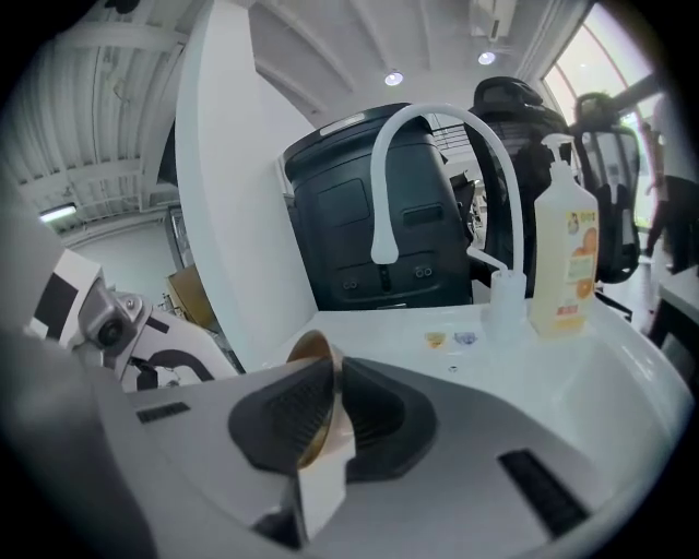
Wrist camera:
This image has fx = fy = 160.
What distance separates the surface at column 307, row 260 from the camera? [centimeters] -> 59.7
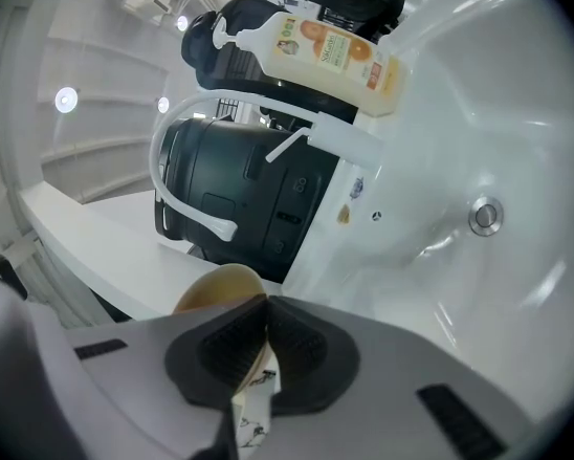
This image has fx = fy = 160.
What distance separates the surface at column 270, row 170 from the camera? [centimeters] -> 47.8
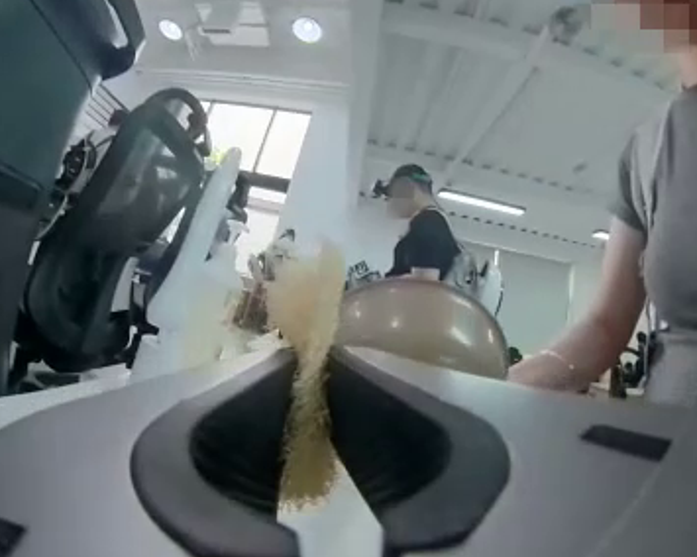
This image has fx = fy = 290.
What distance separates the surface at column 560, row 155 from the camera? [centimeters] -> 274.6
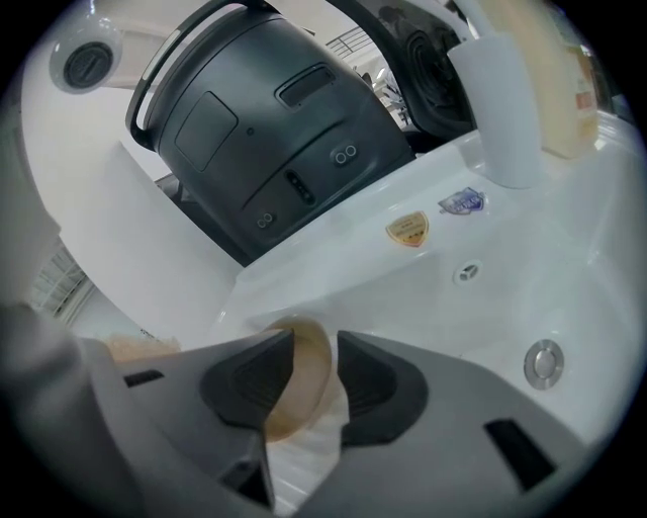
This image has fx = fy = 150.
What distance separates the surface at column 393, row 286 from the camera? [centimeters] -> 12.2
